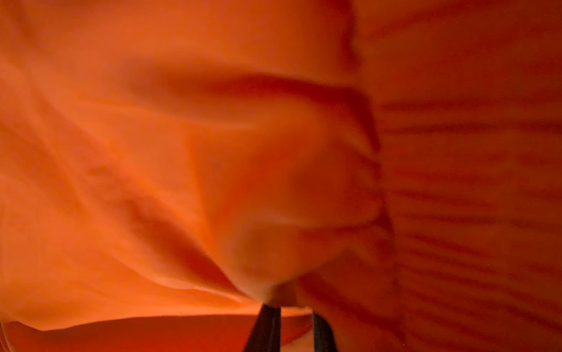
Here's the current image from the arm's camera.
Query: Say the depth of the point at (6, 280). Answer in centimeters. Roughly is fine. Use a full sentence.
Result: The distance from the camera to the point at (6, 280) is 15 cm.
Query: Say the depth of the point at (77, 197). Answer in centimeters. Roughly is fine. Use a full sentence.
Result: The distance from the camera to the point at (77, 197) is 11 cm.
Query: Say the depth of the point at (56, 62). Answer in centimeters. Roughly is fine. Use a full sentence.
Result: The distance from the camera to the point at (56, 62) is 8 cm.
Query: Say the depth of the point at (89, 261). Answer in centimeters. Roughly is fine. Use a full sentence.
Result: The distance from the camera to the point at (89, 261) is 13 cm.
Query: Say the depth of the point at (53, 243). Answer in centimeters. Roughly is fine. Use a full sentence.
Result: The distance from the camera to the point at (53, 243) is 13 cm.
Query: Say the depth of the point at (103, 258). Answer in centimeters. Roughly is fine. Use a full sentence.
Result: The distance from the camera to the point at (103, 258) is 12 cm.
